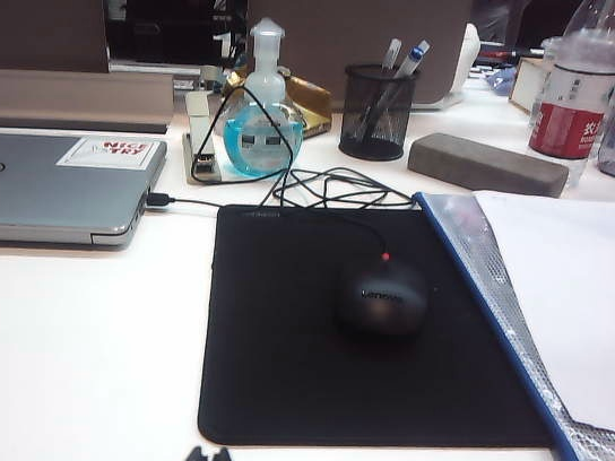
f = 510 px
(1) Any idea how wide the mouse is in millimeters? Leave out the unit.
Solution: 60
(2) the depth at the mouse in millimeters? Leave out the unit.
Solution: 338
